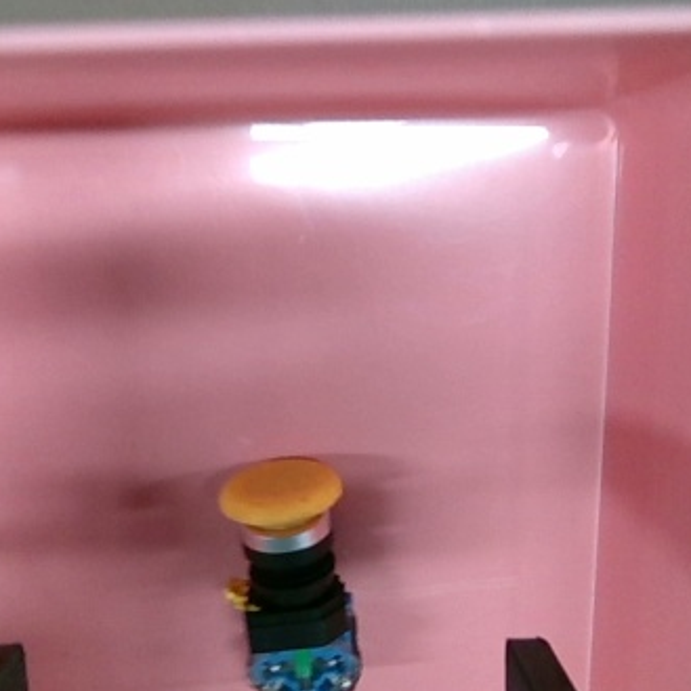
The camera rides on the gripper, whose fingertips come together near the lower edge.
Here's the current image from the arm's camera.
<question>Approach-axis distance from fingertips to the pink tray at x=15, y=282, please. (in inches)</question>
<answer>4 in more.</answer>
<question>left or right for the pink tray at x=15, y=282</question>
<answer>Left, as far as I can tell.</answer>
